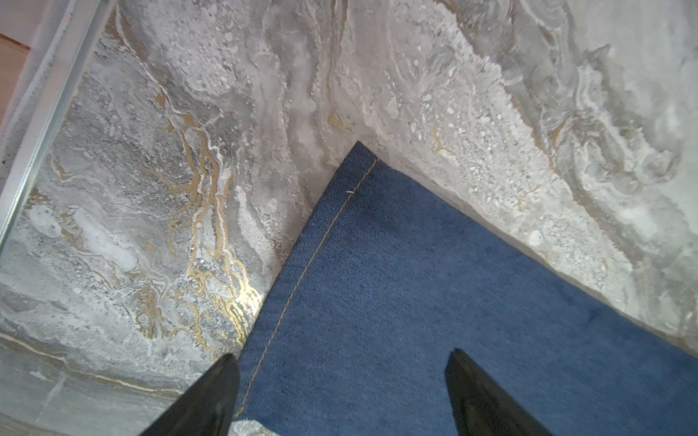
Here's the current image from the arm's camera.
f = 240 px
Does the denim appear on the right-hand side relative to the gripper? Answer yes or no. Yes.
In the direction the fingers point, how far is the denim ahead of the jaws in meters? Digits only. 0.064
